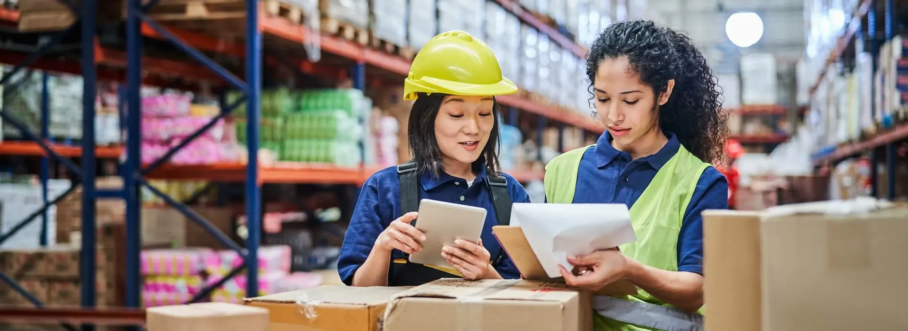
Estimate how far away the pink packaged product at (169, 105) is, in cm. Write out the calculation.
Edge pixels: (141, 106), (191, 104)
Physical size ~ 29.9 cm
Size in the image = sqrt((191 - 141)**2 + (106 - 104)**2) = 50 px
Focal length ~ 800 px
Depth = focal length * physical size / size in the image = 800 * 29.9 / 50 = 478.4 cm
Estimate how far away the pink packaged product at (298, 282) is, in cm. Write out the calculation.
Edge pixels: (274, 287), (322, 280)
Physical size ~ 30.7 cm
Size in the image = sqrt((322 - 274)**2 + (287 - 280)**2) = 49 px
Depth = focal length * physical size / size in the image = 800 * 30.7 / 49 = 501.2 cm
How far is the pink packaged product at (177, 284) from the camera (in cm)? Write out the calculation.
Edge pixels: (143, 285), (204, 285)
Physical size ~ 37.4 cm
Size in the image = 204 - 143 = 61 px
Depth = focal length * physical size / size in the image = 800 * 37.4 / 61 = 490.5 cm
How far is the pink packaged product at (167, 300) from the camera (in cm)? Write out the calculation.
Edge pixels: (142, 294), (193, 295)
Physical size ~ 31.5 cm
Size in the image = sqrt((193 - 142)**2 + (295 - 294)**2) = 51 px
Depth = focal length * physical size / size in the image = 800 * 31.5 / 51 = 494.1 cm
